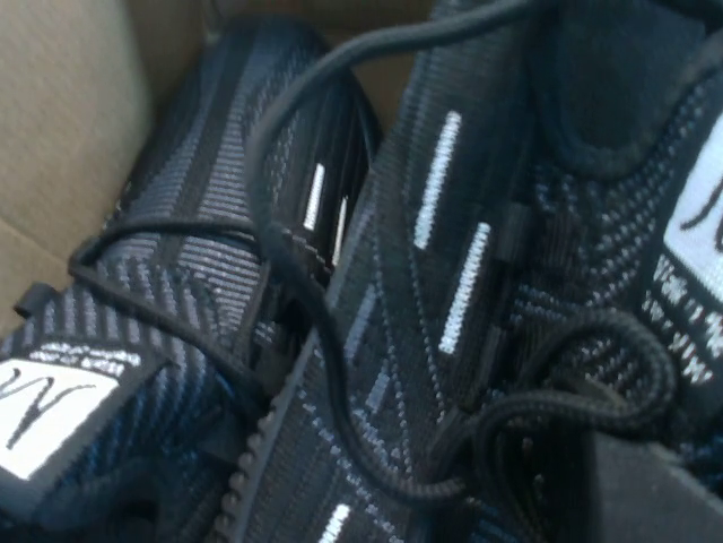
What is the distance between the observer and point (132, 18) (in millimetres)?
226

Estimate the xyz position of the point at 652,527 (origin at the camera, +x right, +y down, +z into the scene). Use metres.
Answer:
(0.029, 0.024, 0.068)

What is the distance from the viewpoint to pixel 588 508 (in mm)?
73

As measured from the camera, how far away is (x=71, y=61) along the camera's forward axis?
0.206m

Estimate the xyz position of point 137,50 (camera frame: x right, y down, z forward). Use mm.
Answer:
(-73, -79, 230)

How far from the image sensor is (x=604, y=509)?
0.072 m

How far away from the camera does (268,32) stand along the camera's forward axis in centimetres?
24.4

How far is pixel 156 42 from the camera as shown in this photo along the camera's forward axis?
23.7cm

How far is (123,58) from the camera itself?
0.740 feet

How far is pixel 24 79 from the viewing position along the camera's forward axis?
19.1 cm

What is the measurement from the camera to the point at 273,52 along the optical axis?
237 mm

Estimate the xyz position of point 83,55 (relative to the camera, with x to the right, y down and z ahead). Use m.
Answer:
(-0.083, -0.070, 0.209)
